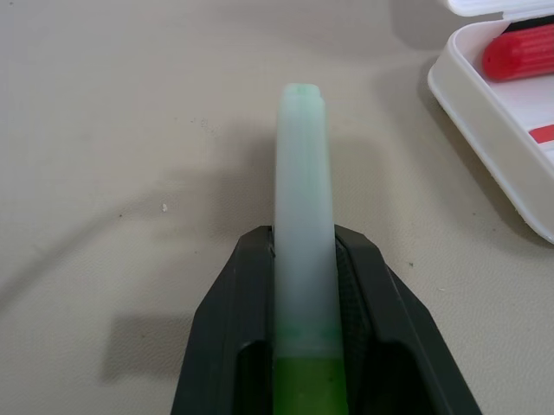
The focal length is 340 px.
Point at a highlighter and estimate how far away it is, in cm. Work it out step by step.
Position in the image: (303, 216)
Edges: (274, 249), (335, 249)
Span in pixels = 335 - 274 = 61 px
Actual span ≈ 1.5 cm
Depth = focal length × actual span / span in pixels = 340 × 1.5 / 61 = 8.4 cm
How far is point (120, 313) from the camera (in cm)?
9.8
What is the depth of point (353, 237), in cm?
8.6
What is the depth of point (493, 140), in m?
0.111
